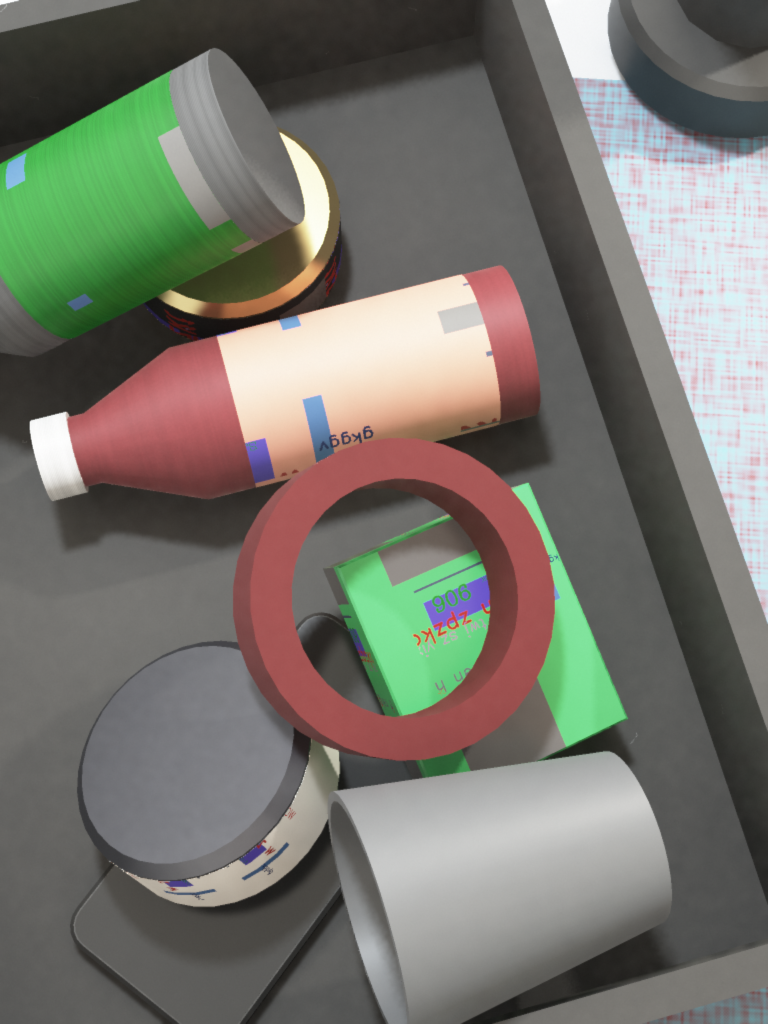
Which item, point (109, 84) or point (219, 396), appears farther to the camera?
point (109, 84)

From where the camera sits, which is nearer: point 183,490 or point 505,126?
point 183,490

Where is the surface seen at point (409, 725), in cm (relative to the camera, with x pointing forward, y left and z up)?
(49.0, -0.8, -6.7)

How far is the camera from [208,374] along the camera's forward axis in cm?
54.5

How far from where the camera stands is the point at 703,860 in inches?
21.68

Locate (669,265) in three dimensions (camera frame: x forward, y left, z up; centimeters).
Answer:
(62.4, -11.4, 9.8)

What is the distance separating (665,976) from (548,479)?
0.197m

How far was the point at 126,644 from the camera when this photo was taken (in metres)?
0.574

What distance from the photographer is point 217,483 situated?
555 mm

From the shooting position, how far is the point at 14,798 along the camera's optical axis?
557 millimetres

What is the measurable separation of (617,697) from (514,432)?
0.116 m

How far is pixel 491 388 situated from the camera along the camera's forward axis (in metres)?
0.555

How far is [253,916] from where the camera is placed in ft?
1.761

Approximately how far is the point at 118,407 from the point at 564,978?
0.252 metres

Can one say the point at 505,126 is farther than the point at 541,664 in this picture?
Yes

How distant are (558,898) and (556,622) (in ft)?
0.370

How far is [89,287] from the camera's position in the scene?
53.2cm

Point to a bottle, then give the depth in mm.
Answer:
[303, 392], 544 mm
